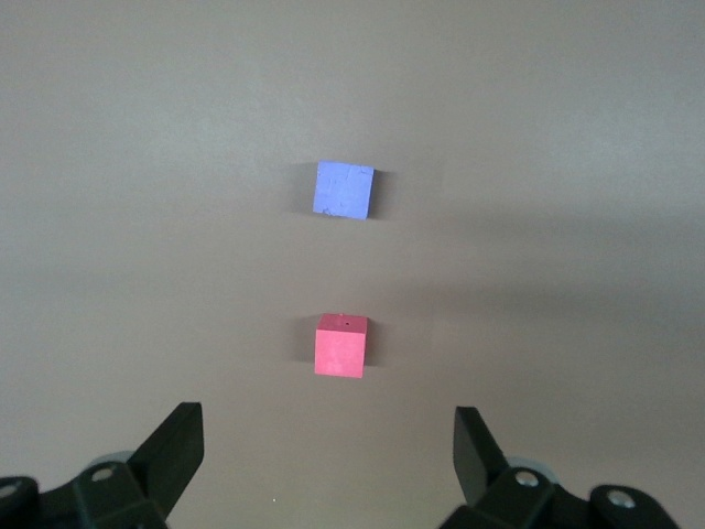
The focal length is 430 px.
As far as I can tell, the red-pink cube at <340, 347> is 51.9 cm from the camera.
When the purple-blue cube at <343, 191> and the spot at pixel <661, 438> are compared by camera distance, the farther is the spot at pixel <661, 438>.
The distance from the camera to the spot at pixel <80, 498> comes out to 9.6 cm.
Measured from the camera, the spot at pixel <34, 279> is 58.5 cm away.
The depth at the spot at pixel <334, 177> is 47.5 cm.
The distance from the camera to the spot at pixel <159, 359> is 60.2 cm.
The actual distance between the purple-blue cube at <343, 191> and the red-pink cube at <340, 347> is close to 18.7 cm.
